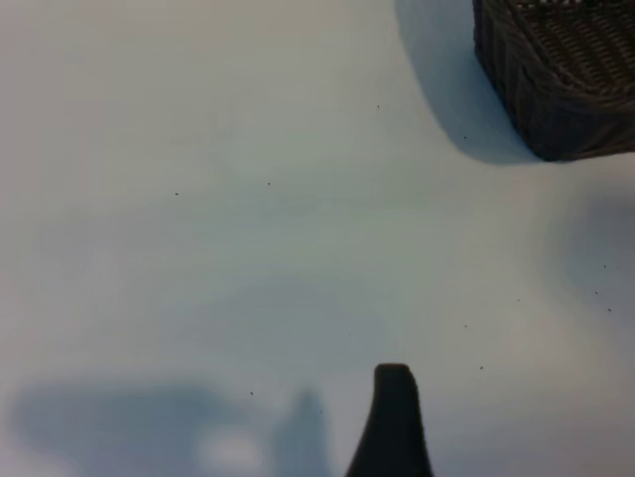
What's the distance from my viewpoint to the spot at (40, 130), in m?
Maybe 0.32 meters.
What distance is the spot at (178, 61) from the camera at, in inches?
Around 14 inches.
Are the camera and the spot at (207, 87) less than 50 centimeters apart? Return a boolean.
True
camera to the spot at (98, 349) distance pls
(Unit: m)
Roughly 0.25 meters from the viewpoint.
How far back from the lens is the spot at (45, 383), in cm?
Depth: 25 centimeters.
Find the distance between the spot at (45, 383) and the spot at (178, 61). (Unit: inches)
Looks like 9 inches.
